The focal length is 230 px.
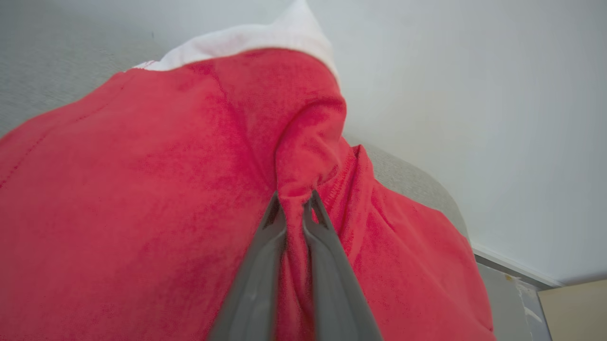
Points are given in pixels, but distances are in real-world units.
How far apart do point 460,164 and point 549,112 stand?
0.141 meters

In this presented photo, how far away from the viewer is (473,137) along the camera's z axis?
0.377 meters

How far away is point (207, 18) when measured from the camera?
0.342m

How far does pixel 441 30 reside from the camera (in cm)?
28.5

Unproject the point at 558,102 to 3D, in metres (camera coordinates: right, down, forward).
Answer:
(0.359, -0.121, 0.304)

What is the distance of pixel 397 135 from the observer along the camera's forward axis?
41.0 cm

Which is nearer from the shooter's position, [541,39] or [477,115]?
[541,39]

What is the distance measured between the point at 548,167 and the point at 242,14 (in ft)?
1.825

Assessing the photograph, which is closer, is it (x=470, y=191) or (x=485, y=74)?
(x=485, y=74)

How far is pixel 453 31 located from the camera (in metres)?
0.283

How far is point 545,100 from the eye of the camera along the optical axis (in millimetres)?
308

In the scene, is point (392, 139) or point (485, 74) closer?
point (485, 74)

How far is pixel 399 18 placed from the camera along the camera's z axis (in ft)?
0.944

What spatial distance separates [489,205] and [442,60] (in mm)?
338

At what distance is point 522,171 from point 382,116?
272mm

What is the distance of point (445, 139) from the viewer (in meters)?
0.394

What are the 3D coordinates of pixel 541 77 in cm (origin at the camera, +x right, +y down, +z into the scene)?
(31.8, -14.8, 29.0)

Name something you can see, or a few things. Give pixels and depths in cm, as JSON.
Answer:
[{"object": "wall", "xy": [506, 158], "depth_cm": 38.9}]
